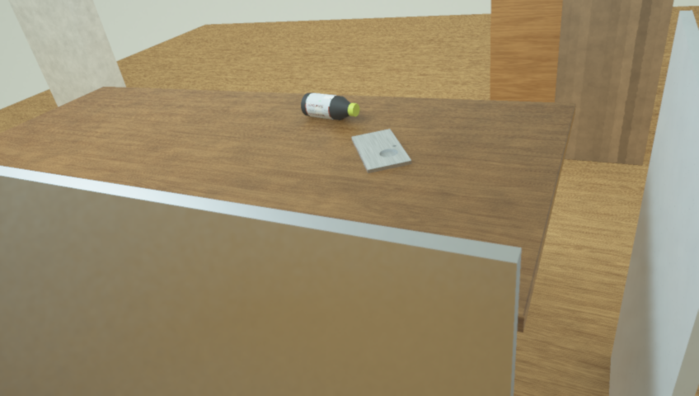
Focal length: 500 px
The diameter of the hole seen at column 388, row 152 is 37 mm.
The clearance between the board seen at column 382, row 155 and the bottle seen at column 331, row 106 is 88 mm.
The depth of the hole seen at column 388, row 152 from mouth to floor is 6 mm.
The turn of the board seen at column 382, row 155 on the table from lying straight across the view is 79 degrees.
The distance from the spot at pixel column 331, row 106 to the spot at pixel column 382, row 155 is 234 mm.
